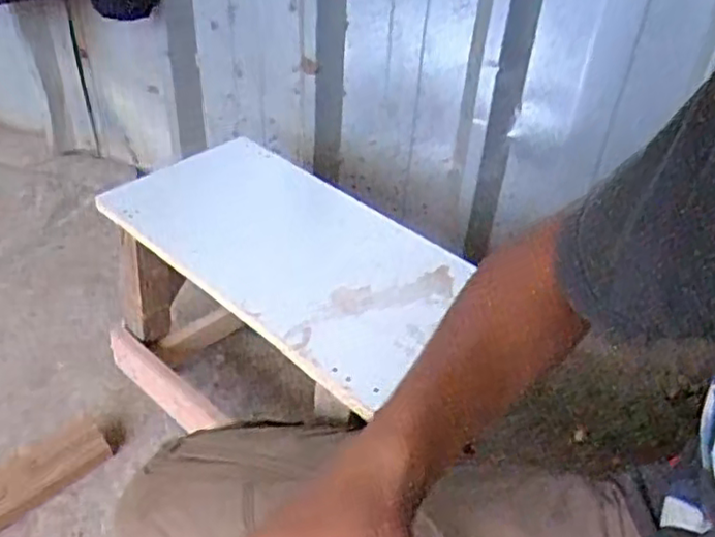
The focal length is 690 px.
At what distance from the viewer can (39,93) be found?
1.160 metres

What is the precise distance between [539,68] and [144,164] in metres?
0.786

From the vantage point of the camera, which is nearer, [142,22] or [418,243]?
[418,243]

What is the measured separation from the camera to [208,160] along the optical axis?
2.867ft

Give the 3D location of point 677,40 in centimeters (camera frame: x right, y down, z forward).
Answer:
(36.1, -25.7, 78.9)

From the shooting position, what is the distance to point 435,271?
29.08 inches

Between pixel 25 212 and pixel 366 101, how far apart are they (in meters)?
0.647

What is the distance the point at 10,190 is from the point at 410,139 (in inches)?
30.00

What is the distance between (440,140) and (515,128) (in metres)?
0.117

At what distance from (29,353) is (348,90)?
58.9 cm

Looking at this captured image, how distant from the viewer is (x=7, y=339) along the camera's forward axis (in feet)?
3.248

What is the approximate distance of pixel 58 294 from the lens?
105.1 cm

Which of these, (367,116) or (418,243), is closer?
(418,243)

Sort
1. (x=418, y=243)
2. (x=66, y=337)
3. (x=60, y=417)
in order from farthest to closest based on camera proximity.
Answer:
(x=66, y=337) → (x=60, y=417) → (x=418, y=243)

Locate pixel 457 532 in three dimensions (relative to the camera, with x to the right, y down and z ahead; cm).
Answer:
(6.7, 17.8, 47.0)

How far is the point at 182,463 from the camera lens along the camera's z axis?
54.3 centimetres

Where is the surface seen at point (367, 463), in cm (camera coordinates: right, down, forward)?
(0.5, 9.3, 33.4)

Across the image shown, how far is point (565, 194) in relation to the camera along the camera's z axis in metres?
0.940

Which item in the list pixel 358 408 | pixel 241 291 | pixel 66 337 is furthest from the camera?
pixel 66 337

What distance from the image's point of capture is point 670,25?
78.7 centimetres

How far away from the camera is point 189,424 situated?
800 mm

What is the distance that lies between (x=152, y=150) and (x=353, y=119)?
46.3 centimetres

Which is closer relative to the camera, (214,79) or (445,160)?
(445,160)
